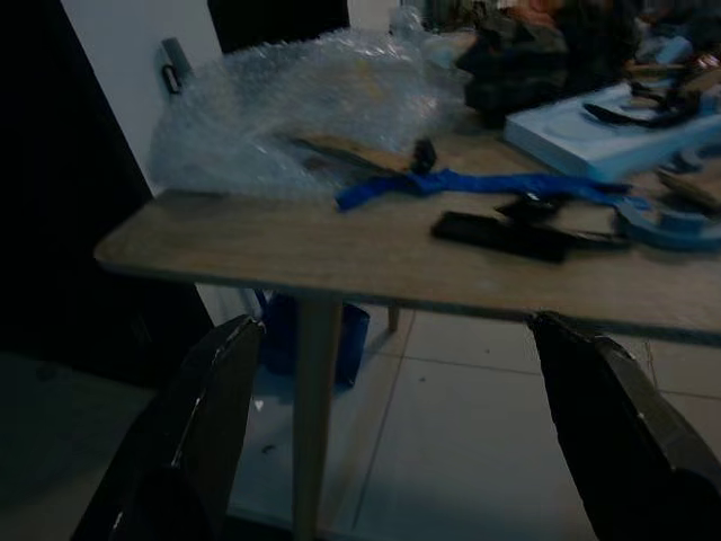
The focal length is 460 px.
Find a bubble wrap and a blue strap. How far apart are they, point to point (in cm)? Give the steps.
Bubble wrap: at (356, 85), depth ≈ 41.2 cm
Blue strap: at (539, 185), depth ≈ 34.3 cm
Offset across the image ≈ 17.2 cm
Depth offset = 41.2 - 34.3 = 6.9 cm
Straight-line distance = sqrt(offset across the image^2 + depth offset^2) = sqrt(17.2^2 + 6.9^2) = 18.5 cm
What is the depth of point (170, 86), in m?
0.870
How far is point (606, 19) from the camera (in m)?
0.436
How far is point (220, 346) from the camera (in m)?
0.087
